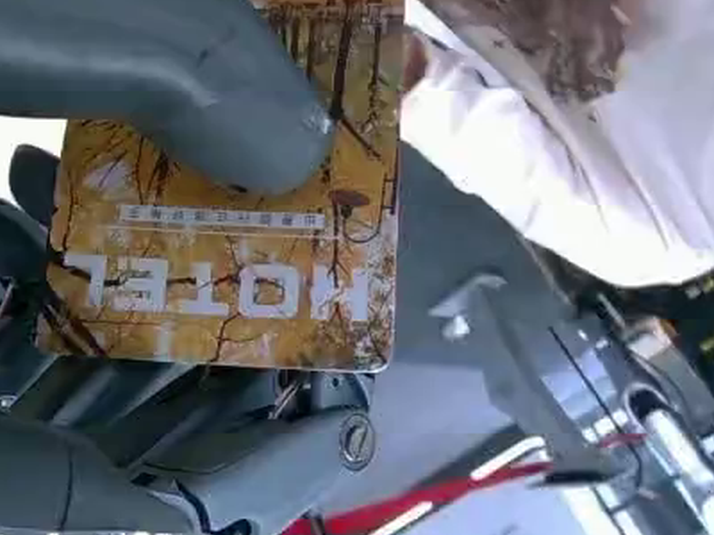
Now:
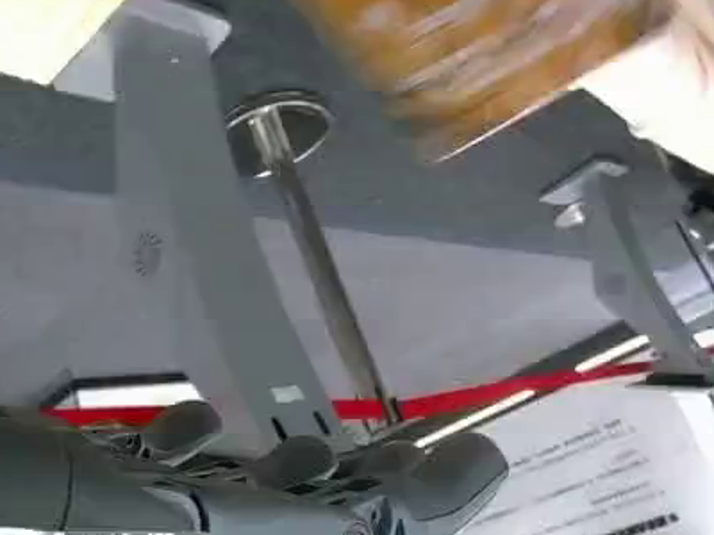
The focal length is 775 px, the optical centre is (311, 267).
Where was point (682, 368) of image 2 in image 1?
[576, 464]
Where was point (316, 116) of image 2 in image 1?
hidden
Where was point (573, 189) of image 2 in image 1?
[458, 302]
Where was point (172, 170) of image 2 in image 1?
hidden
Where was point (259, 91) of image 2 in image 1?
hidden
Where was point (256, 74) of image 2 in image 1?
hidden
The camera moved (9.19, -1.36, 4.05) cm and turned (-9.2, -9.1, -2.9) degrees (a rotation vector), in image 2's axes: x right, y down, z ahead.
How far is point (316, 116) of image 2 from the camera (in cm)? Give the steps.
In image 1: hidden, so can't triangulate
Depth: about 211.2 cm
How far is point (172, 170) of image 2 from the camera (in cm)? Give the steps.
In image 1: hidden, so can't triangulate
Depth: about 143.7 cm
